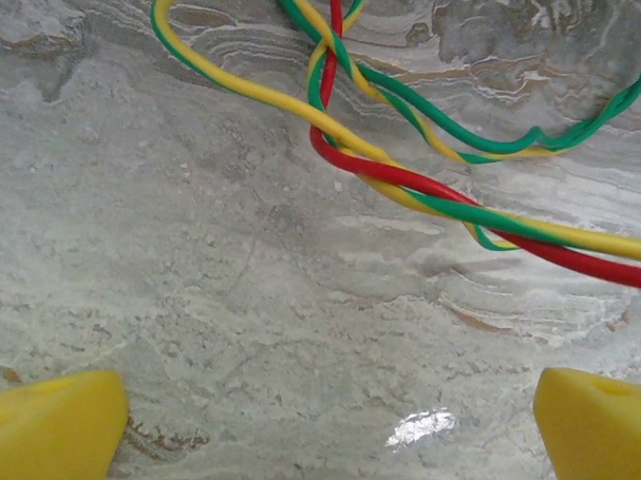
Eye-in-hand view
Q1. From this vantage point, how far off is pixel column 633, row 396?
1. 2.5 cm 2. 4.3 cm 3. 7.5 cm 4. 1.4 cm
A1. 3

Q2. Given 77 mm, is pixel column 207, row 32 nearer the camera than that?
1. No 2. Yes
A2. 1

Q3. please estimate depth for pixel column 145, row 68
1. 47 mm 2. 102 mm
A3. 2

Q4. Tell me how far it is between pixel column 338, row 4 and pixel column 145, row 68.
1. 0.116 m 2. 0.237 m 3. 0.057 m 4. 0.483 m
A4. 3

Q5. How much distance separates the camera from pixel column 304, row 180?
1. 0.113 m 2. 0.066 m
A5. 1

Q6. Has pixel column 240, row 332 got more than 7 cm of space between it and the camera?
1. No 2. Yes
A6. 2

